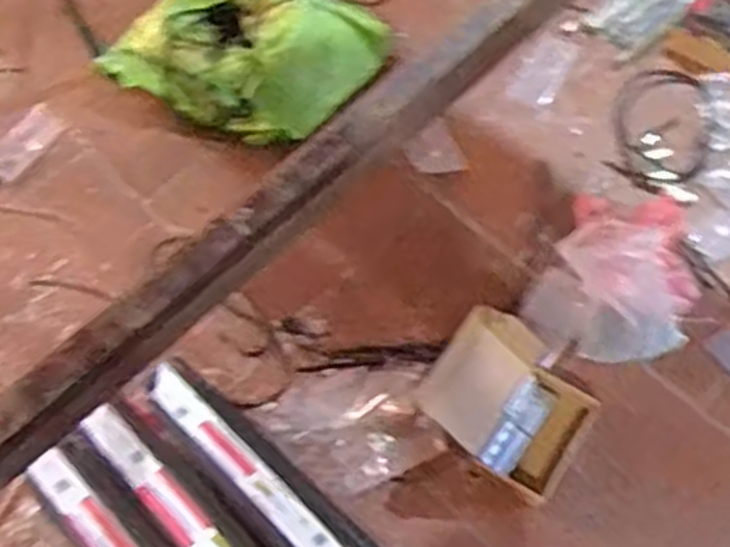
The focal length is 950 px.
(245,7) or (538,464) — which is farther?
(245,7)

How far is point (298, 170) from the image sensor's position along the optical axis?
80.5cm

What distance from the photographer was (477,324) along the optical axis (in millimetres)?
1488

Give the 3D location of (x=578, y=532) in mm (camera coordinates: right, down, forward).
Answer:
(324, 393, 1443)

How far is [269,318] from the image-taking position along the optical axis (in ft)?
5.489

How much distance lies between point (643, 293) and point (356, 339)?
0.470 meters

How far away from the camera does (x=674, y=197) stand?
1727 millimetres

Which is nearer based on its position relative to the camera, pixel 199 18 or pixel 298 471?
pixel 298 471

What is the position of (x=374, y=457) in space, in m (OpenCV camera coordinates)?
(0.016, 0.295, 1.527)

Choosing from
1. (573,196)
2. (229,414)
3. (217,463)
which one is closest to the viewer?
(217,463)

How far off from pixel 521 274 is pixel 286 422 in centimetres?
47.3

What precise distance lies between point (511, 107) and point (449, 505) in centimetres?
78.4

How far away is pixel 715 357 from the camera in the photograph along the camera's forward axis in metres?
1.533

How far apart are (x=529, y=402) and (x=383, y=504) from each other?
283mm

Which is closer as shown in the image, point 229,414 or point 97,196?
point 229,414

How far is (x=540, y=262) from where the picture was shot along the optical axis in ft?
5.341

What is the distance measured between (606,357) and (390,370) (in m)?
0.353

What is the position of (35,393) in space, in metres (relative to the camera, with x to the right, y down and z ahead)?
(-0.246, 0.090, 0.719)

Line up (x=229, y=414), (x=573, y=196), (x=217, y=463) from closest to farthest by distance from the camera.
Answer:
(x=217, y=463) → (x=229, y=414) → (x=573, y=196)

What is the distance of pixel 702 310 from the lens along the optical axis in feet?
5.407

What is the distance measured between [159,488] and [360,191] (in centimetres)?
64.8

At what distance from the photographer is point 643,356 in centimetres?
154.1

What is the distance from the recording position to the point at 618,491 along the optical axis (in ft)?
4.799
